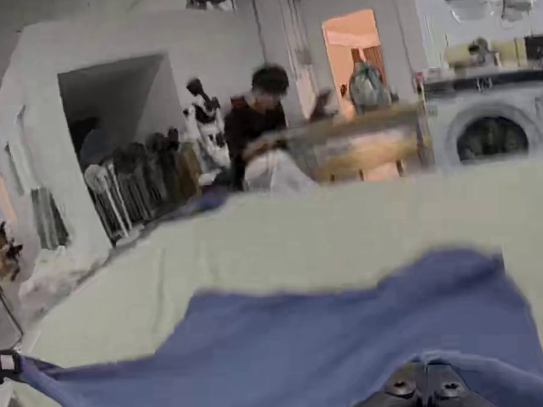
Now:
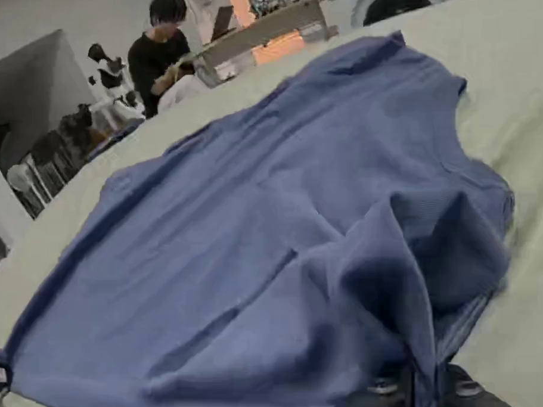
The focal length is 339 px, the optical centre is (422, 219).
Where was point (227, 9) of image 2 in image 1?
[328, 91]
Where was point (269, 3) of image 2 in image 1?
[368, 101]
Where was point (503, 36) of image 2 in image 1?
out of view
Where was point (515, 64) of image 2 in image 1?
out of view
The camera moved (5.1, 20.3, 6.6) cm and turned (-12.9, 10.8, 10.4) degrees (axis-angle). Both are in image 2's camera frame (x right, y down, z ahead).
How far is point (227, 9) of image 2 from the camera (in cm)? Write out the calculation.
Match in image 1: (328, 91)
Lens distortion: too large to triangulate
Depth ~ 155.0 cm
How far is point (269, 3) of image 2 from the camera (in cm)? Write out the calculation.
Match in image 1: (368, 101)
Lens distortion: too large to triangulate
Depth ~ 142.6 cm
